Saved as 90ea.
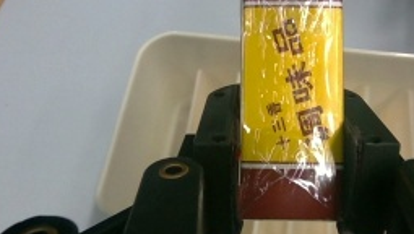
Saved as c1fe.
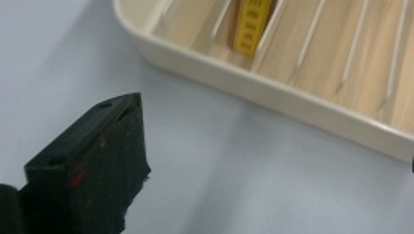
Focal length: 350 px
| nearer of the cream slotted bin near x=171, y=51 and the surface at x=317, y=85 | cream slotted bin near x=171, y=51 |
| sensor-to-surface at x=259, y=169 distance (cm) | 22 |
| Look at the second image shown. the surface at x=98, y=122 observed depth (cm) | 8 |
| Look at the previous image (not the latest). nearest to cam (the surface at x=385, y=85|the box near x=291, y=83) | box near x=291, y=83 |
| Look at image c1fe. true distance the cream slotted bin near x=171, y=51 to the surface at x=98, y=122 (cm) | 12 |
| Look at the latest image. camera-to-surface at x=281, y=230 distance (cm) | 21 |
